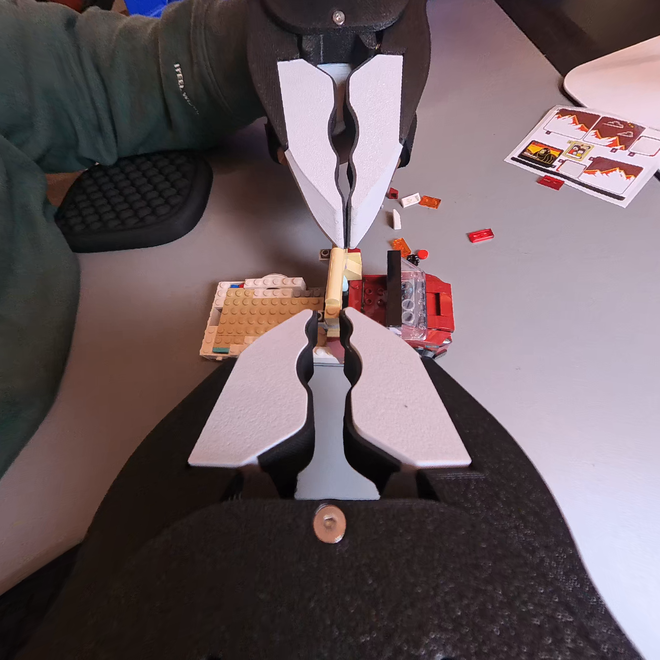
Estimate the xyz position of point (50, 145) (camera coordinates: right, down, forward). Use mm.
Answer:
(-284, -188, 282)

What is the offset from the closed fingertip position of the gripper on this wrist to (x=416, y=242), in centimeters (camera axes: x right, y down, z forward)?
(7.4, -6.5, 8.9)

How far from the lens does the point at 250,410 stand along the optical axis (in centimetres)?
7.6

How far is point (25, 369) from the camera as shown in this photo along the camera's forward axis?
22.8 centimetres

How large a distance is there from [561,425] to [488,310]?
83 mm

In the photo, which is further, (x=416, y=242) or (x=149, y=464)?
(x=416, y=242)

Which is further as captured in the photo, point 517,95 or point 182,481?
point 517,95

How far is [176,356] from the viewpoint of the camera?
0.774ft

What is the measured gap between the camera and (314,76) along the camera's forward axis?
137 mm

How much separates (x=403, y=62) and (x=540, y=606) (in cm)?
19.8

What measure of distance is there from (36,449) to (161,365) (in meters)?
0.12

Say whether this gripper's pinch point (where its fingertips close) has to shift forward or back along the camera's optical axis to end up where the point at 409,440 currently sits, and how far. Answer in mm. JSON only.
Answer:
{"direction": "back", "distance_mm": 76}

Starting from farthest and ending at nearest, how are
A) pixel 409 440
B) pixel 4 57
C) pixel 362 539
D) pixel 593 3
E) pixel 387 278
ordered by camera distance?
pixel 593 3 > pixel 4 57 > pixel 387 278 > pixel 409 440 > pixel 362 539

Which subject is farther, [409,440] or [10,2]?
[10,2]

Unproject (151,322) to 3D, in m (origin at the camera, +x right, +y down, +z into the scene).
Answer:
(-0.164, -0.007, 0.255)

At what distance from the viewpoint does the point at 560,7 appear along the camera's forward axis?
0.31m

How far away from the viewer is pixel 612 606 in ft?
0.44

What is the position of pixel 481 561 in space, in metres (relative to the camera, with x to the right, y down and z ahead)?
(0.025, 0.038, 0.045)

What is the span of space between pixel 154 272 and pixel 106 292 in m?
0.05

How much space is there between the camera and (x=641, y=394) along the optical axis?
165mm

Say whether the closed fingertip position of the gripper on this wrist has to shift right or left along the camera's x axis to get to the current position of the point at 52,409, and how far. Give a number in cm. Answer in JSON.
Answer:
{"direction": "left", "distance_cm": 23.9}

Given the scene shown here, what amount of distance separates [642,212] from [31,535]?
19.97 inches

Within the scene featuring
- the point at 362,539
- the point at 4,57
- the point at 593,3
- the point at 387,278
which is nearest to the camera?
the point at 362,539

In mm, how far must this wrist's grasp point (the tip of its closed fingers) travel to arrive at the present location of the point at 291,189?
200

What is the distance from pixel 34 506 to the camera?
209mm

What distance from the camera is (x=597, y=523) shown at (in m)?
0.15

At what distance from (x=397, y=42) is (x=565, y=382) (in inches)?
8.38
